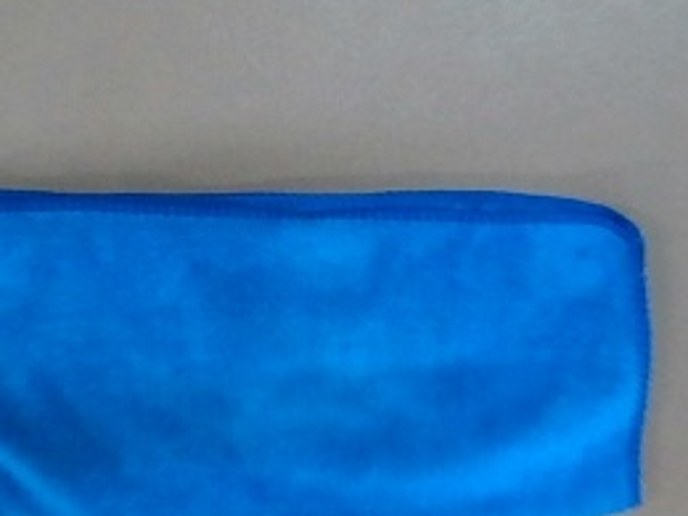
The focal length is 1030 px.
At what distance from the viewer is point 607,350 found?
41.9 cm

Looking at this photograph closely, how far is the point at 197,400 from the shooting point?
1.419 feet

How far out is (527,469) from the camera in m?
0.431

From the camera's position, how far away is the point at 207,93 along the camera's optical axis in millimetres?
412

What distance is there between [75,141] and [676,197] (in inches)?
9.60

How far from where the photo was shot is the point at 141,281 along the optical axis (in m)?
0.425

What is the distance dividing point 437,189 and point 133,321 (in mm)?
137

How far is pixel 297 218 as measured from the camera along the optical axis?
0.416 meters

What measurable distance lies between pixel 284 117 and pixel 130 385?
0.425 feet

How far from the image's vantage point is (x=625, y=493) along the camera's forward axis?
1.421ft

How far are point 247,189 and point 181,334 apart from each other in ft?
0.220

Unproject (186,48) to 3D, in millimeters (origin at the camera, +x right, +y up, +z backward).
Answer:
(-62, 82, -409)

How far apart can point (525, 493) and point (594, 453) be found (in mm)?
34

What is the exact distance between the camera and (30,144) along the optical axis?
0.417m

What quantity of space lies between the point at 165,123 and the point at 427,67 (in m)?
0.107

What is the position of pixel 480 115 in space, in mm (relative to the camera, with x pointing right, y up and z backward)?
(54, 57, -411)

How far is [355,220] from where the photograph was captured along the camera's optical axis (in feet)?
1.364

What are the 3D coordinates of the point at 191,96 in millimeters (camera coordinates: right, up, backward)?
(-60, 64, -412)
